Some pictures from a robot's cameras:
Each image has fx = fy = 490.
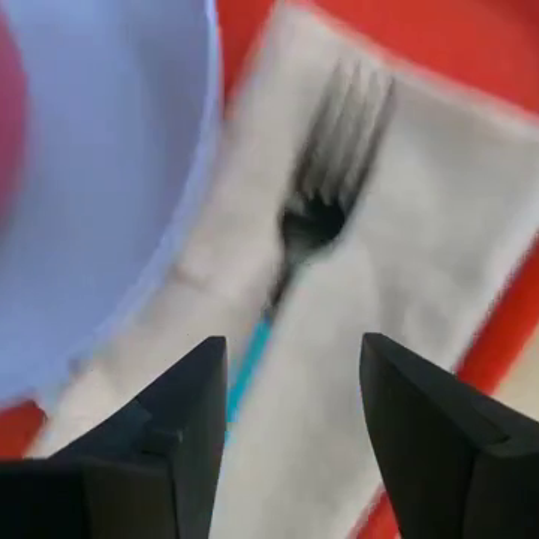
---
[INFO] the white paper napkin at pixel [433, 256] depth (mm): 169
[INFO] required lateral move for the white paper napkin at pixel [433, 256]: right
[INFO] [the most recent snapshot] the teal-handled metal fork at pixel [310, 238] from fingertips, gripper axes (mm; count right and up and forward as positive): 15, 3, 80
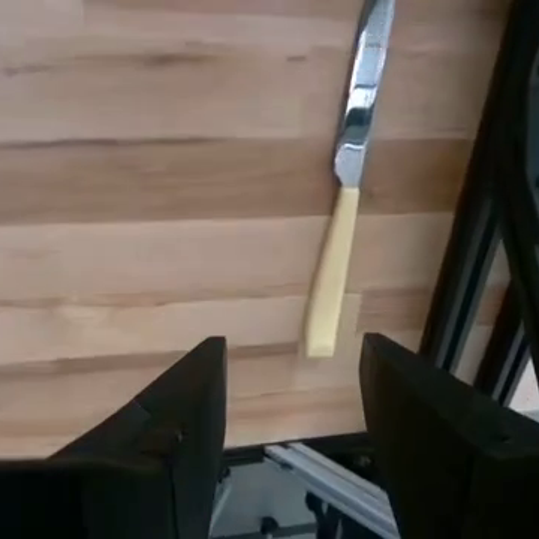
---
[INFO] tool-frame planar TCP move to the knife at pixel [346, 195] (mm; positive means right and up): 46, 1
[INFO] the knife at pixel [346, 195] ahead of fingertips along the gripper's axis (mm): 170
